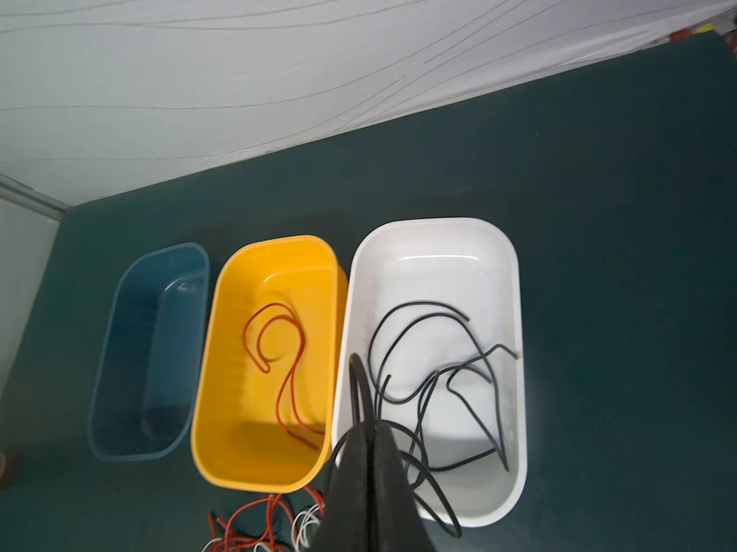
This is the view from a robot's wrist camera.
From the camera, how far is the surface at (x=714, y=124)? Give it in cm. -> About 33.7 cm
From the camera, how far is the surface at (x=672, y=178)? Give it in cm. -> About 33.3 cm
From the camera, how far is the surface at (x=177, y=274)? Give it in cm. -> About 50.0 cm
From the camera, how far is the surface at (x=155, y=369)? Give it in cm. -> About 45.5 cm
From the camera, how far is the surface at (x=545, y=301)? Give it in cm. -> About 33.3 cm
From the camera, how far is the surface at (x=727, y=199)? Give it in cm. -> About 31.2 cm
